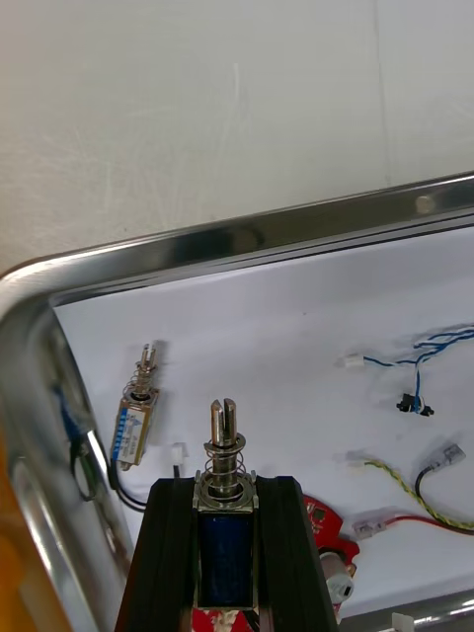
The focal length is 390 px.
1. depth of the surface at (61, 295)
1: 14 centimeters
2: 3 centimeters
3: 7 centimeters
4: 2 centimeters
1: 14 centimeters
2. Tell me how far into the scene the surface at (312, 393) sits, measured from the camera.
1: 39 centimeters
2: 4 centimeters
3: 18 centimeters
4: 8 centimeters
3: 18 centimeters
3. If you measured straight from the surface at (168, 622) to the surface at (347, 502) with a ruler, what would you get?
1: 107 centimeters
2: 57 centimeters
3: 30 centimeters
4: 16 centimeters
4: 16 centimeters
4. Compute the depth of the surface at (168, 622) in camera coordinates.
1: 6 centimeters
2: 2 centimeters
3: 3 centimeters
1: 6 centimeters
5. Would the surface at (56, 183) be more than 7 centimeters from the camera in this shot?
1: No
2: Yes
2: Yes
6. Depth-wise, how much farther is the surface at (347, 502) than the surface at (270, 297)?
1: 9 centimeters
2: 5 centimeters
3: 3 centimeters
3: 3 centimeters
